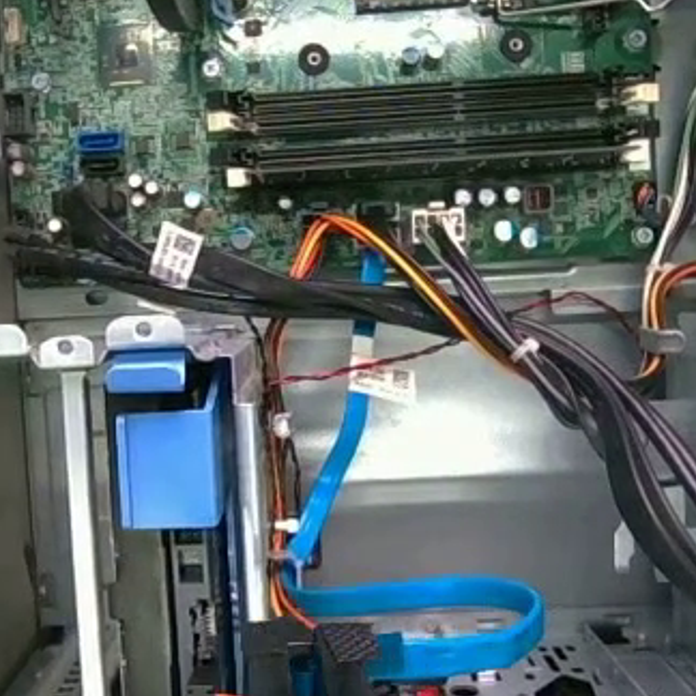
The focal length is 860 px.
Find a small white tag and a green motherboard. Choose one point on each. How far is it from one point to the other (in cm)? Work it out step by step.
Small white tag: pixel (179, 248), depth ≈ 25.6 cm
Green motherboard: pixel (308, 56), depth ≈ 32.1 cm
Gap across the image ≈ 9.0 cm
Depth gap = 32.1 - 25.6 = 6.5 cm
Straight-line distance = √(gap across the image² + depth gap²) = √(9.0² + 6.5²) = 11.1 cm
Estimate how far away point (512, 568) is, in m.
0.343
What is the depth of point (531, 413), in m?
0.340
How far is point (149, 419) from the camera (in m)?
0.189
